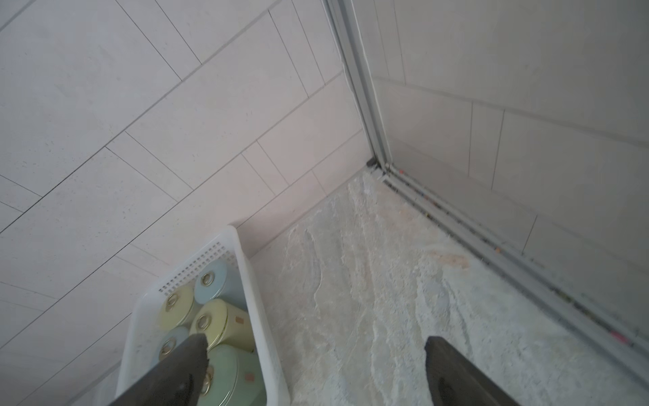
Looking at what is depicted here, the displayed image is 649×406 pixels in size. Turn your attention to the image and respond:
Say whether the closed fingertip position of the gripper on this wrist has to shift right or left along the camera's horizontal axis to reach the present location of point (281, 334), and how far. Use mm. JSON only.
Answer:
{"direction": "left", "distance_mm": 61}

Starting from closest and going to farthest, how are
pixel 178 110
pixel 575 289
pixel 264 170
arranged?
pixel 575 289 < pixel 178 110 < pixel 264 170

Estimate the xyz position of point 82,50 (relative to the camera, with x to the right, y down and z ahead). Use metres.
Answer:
(-0.304, -0.200, 0.298)

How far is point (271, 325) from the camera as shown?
0.430 m

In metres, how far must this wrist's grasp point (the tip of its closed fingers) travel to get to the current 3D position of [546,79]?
0.249

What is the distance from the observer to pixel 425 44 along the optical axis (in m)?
0.269

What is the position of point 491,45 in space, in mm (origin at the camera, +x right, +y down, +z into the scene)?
(157, -139, 202)

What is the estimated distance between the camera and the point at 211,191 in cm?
45.0

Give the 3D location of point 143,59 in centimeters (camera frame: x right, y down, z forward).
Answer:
(-24.4, -20.5, 32.3)

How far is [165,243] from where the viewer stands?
0.465m

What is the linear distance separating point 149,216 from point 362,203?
0.421m

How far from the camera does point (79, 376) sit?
1.793 feet

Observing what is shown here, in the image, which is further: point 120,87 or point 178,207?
point 178,207

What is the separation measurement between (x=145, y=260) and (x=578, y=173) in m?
0.647

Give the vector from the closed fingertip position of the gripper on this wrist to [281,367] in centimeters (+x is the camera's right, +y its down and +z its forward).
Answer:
(-5.6, 18.4, 27.8)

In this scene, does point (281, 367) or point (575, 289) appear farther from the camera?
point (281, 367)

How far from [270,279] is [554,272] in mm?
455

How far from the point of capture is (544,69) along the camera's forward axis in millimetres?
176

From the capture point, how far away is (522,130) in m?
0.220

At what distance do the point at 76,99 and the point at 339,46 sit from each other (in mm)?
406

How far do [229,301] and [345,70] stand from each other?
455 millimetres

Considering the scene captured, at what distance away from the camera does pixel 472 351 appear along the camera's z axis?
281 mm

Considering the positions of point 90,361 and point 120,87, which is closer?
point 120,87

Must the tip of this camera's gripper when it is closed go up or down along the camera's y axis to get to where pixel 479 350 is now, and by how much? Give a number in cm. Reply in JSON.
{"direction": "down", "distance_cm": 10.5}

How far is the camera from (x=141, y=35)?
0.311 meters

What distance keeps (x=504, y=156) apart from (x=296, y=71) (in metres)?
0.335

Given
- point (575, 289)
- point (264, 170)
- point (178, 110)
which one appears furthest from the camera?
point (264, 170)
